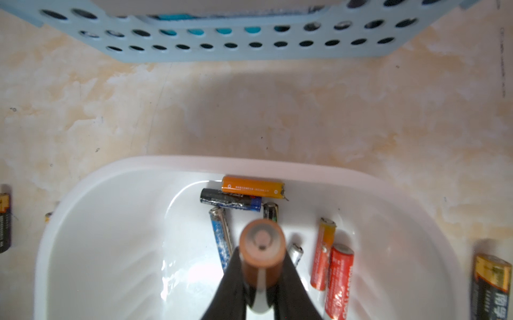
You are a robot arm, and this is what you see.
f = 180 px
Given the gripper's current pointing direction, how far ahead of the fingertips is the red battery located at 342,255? Estimated 1.7 cm.
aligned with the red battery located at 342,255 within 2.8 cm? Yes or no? No
